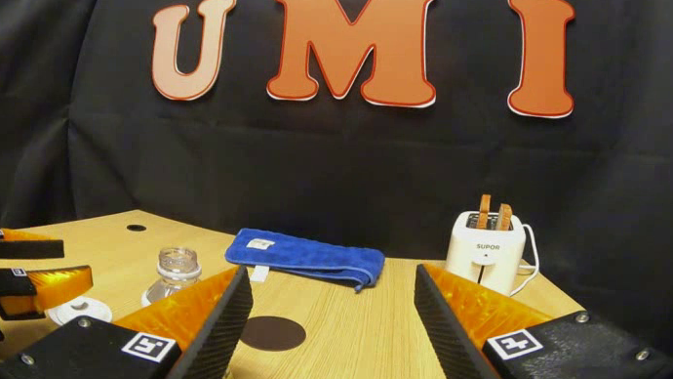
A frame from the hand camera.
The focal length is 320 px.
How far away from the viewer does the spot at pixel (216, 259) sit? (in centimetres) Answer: 59.0 cm
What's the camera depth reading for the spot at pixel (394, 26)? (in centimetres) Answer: 51.0 cm
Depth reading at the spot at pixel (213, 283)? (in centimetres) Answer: 13.3 cm
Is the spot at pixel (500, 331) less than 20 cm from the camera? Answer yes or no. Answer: Yes
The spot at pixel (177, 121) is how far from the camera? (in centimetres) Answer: 69.3 cm
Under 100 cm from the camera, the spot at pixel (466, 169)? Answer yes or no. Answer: Yes
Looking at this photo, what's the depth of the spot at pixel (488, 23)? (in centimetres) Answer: 46.0 cm
